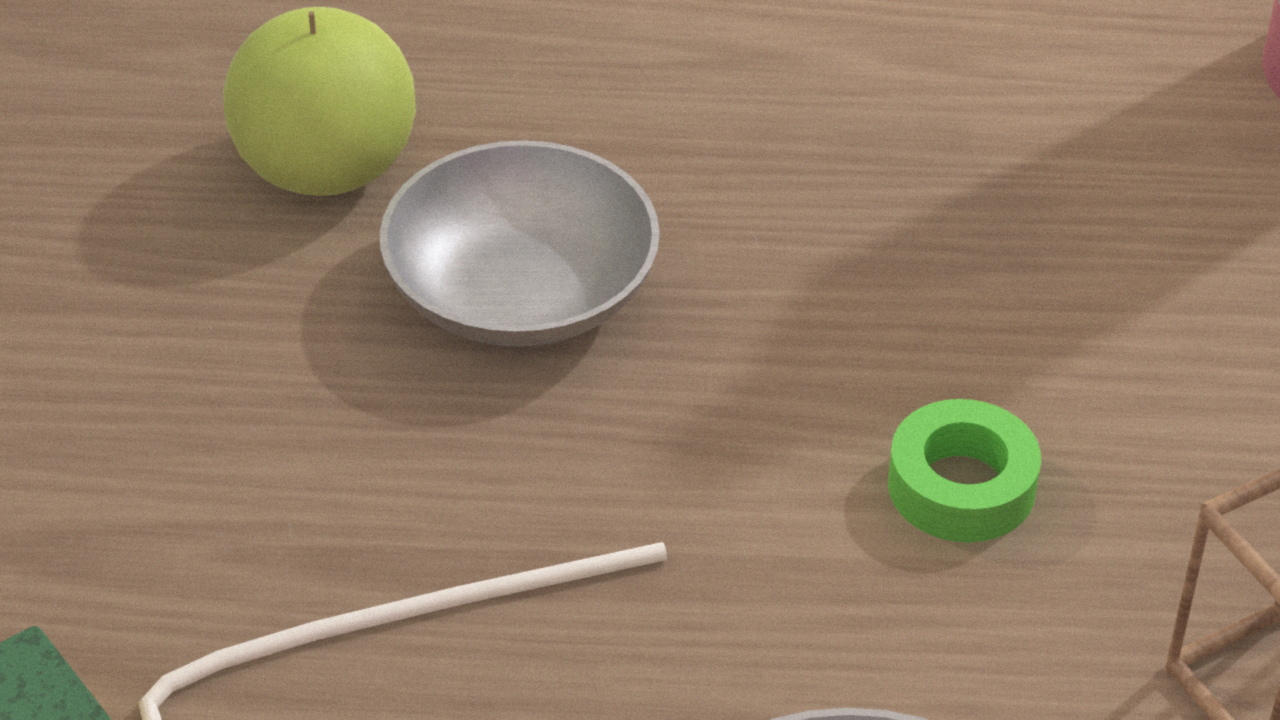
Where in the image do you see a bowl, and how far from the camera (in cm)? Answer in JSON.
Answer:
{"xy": [519, 242], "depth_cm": 117.0}

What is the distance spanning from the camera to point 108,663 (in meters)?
1.019

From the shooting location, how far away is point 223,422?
3.617ft

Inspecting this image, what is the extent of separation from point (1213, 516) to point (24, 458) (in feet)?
1.479

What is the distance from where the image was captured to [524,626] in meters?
1.032

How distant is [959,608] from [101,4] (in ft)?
1.655

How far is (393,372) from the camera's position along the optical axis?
112.2cm

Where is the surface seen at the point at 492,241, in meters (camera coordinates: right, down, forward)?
(-0.061, -0.049, 1.170)

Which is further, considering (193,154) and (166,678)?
(193,154)

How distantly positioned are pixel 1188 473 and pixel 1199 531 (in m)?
0.126

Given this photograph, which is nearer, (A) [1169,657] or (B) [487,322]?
(A) [1169,657]

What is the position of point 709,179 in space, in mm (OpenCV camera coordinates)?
(30, -77, 1204)

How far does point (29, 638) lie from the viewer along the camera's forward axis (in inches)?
38.84

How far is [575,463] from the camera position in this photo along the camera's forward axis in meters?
1.089

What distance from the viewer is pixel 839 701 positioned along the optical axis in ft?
3.311

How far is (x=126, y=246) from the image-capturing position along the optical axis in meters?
1.172

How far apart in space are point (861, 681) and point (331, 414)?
0.783 feet

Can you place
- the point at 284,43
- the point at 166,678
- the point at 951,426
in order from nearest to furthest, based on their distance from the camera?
1. the point at 166,678
2. the point at 951,426
3. the point at 284,43
